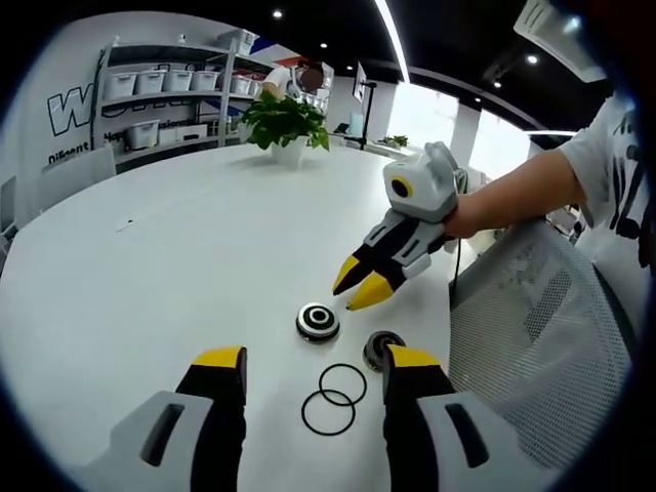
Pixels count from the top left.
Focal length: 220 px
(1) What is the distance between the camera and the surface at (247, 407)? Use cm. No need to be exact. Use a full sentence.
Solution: The surface at (247, 407) is at a depth of 13 cm.
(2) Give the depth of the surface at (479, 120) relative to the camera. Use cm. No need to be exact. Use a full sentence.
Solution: The surface at (479, 120) is at a depth of 358 cm.
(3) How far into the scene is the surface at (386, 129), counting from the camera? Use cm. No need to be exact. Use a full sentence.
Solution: Along the camera's viewing axis, the surface at (386, 129) is 471 cm out.
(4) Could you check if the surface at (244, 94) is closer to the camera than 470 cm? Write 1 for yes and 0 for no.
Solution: 1
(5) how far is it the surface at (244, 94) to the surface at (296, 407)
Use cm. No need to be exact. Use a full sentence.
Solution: The surface at (244, 94) and the surface at (296, 407) sit about 302 cm from each other.
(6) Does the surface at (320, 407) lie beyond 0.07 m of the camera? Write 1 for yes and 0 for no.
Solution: 1
